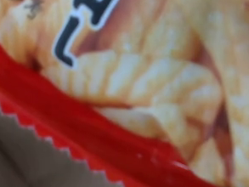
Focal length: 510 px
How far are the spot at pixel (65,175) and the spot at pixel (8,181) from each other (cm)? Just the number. 8.6
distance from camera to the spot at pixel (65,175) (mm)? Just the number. 474
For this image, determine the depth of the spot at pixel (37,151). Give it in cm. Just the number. 44.6
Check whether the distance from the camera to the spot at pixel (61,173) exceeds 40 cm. Yes
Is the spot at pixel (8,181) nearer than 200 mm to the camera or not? No
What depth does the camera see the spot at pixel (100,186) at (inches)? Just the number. 18.2
